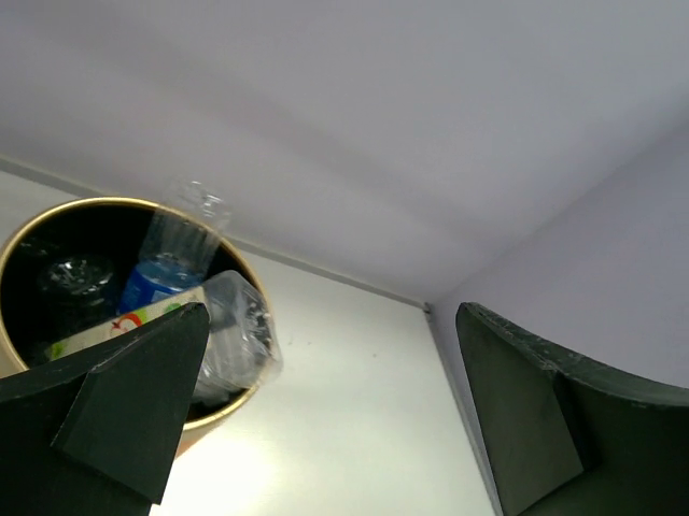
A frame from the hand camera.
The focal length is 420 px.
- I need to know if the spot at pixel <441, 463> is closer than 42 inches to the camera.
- yes
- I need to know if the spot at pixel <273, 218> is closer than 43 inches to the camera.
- yes
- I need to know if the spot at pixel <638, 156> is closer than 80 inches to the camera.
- yes
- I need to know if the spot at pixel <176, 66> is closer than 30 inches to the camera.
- yes
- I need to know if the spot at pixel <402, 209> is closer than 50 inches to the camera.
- yes
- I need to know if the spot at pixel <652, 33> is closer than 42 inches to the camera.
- yes
